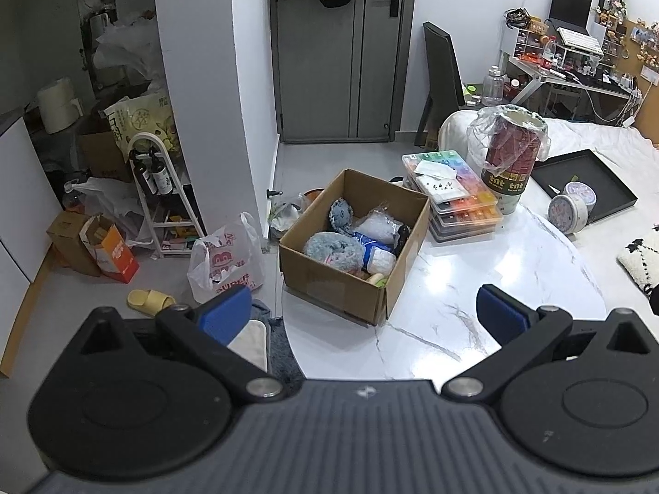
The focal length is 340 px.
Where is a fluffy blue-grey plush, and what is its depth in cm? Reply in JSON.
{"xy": [341, 252], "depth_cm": 48.2}
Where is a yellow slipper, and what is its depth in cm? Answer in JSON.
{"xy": [147, 301], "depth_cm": 112.0}
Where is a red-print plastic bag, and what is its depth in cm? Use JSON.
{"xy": [224, 260], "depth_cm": 114.8}
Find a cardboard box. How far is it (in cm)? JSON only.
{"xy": [331, 287], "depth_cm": 44.0}
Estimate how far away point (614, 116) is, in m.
1.837
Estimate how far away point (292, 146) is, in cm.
214.8
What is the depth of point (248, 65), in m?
1.126
